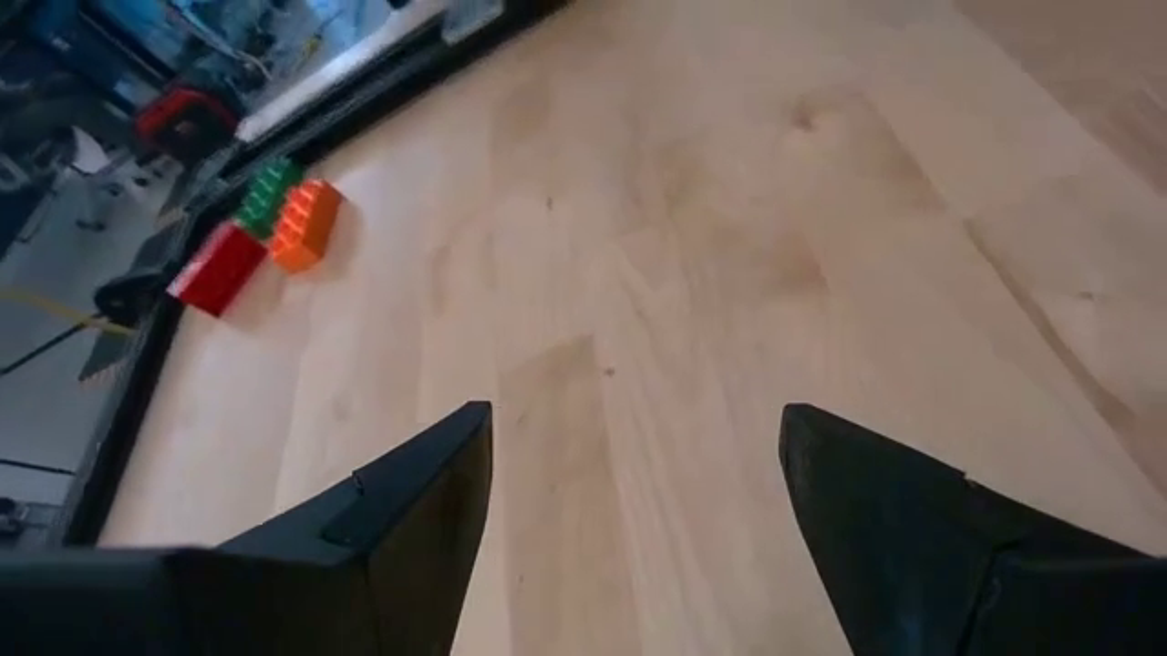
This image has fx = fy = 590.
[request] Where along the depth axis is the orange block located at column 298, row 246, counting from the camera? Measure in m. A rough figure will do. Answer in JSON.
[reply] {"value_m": 0.39}
